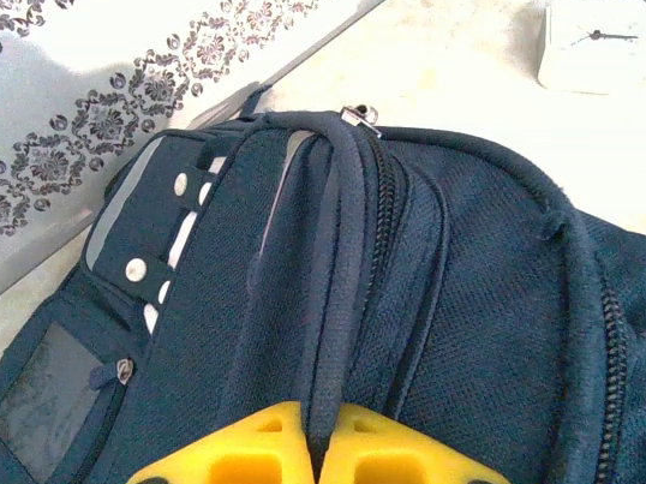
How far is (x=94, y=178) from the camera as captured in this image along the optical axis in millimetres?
441

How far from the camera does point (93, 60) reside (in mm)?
372

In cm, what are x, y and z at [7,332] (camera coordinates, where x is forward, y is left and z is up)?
(41.1, 28.2, -8.1)

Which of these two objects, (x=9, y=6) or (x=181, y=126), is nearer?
(x=9, y=6)

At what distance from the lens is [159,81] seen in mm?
425

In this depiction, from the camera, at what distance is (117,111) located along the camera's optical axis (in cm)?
41.4

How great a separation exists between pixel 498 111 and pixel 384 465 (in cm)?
45.3

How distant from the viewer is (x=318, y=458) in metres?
0.07

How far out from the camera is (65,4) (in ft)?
1.09

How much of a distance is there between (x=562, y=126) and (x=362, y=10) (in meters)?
0.26

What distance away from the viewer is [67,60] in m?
0.36

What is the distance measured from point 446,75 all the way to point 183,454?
48.9 centimetres

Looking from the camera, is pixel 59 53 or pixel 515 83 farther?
pixel 515 83

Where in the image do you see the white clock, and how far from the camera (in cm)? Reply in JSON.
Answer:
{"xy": [593, 42], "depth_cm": 44.7}

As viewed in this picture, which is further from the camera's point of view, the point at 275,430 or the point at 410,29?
the point at 410,29

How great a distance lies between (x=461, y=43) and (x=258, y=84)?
22.0 centimetres

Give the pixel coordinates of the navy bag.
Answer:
[477,312]

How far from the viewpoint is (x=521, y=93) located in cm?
47.0

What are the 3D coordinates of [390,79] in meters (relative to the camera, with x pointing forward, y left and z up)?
(0.494, -0.070, 0.167)
